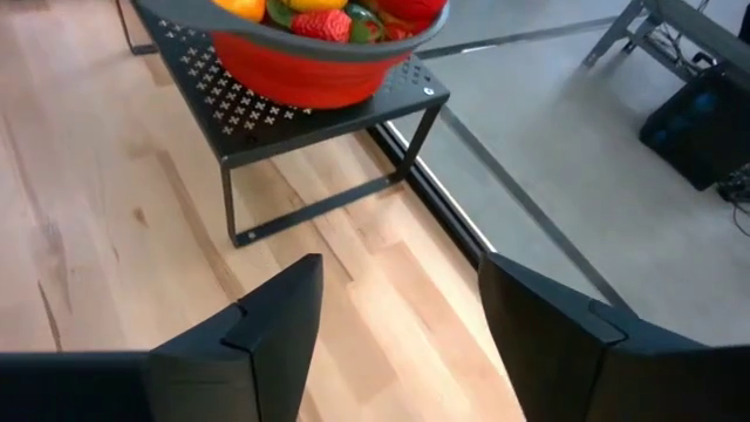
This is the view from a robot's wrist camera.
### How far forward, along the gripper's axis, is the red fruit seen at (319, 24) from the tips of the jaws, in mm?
147 millimeters

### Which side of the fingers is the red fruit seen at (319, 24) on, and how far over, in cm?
left: 4.2 centimeters

